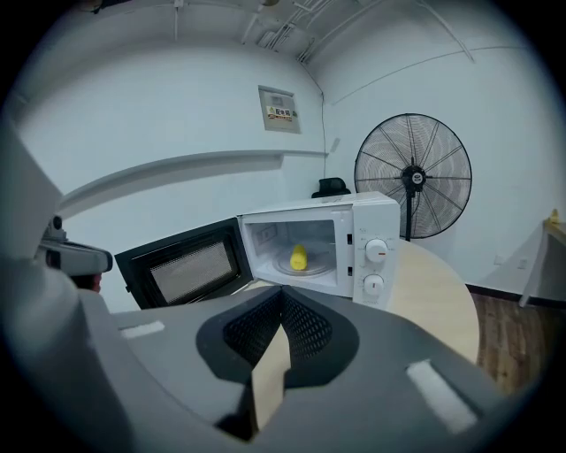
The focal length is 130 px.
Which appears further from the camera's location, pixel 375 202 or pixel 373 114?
pixel 373 114

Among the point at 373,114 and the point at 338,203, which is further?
the point at 373,114

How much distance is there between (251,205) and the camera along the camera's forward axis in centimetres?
125.1

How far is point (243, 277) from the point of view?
0.430 meters

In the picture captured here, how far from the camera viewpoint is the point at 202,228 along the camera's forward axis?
33.6cm

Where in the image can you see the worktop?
(432,287)

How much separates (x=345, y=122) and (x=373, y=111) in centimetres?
35.6

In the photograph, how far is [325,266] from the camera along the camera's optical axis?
40.5cm

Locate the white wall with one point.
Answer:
(159, 106)

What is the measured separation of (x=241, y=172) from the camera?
117.0 centimetres

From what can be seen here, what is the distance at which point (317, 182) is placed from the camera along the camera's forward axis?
149.7 centimetres

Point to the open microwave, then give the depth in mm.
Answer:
(376, 221), 200 mm

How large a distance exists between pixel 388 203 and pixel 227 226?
0.404 meters

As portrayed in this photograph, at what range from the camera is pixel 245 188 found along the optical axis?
3.955 feet

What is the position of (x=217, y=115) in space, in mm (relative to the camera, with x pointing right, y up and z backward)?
(-555, 886, -862)

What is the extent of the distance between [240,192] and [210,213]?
0.330 m

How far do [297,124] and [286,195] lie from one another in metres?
0.827

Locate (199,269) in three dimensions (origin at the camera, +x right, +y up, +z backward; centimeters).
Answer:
(-24.7, -13.7, -34.0)

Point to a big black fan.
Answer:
(414,176)

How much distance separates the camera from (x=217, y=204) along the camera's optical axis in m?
1.091

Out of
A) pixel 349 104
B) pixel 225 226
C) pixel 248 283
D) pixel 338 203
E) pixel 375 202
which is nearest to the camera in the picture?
pixel 375 202
